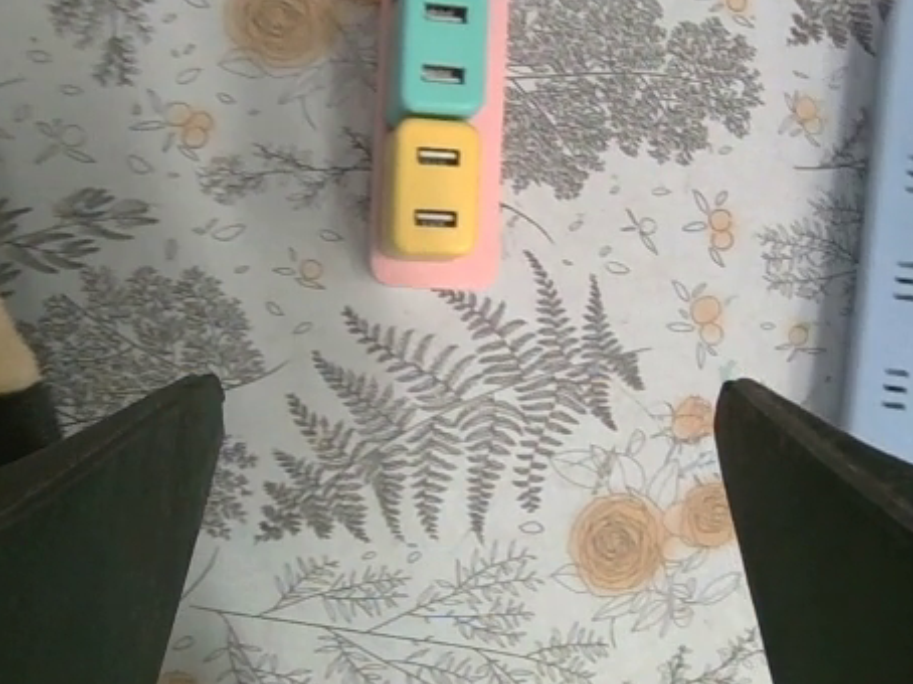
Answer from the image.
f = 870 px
Longest side of the yellow plug at (433, 145) — how long (mm)?
41

How wide is the yellow plug at (433, 145) from the gripper's point of view (mm)?
26

